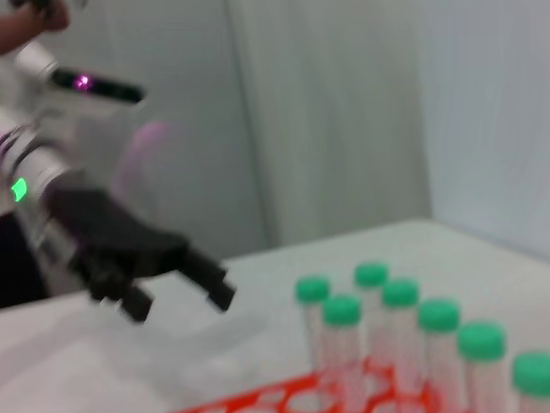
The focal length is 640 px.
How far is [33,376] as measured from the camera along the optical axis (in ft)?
1.977

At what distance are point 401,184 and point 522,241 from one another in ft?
1.621

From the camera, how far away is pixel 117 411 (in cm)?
52.1

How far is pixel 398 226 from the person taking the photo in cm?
93.8

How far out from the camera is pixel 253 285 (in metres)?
0.769

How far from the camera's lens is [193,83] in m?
1.968

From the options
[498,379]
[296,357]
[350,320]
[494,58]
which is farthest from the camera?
[494,58]

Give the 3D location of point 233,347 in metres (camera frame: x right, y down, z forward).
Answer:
(-0.039, 0.133, 0.609)

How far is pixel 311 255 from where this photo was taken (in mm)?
851

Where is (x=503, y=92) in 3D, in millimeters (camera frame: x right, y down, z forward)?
(262, -130, 728)

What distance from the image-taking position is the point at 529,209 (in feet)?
2.412

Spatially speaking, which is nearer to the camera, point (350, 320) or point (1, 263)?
point (350, 320)

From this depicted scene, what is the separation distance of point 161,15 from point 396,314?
171.6 centimetres

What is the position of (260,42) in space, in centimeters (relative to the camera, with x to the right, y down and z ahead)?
(-3.9, -44.7, 176.2)

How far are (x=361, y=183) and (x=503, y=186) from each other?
2.083 ft

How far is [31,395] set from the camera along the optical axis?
22.27 inches

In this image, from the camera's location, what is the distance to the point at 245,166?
204.9 cm

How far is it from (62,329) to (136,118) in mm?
1342

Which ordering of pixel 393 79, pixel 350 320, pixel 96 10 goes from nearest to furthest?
pixel 350 320
pixel 393 79
pixel 96 10

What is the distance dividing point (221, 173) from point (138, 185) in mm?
256

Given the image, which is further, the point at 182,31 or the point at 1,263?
the point at 182,31

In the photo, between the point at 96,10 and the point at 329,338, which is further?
the point at 96,10

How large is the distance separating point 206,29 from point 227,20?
7.0cm
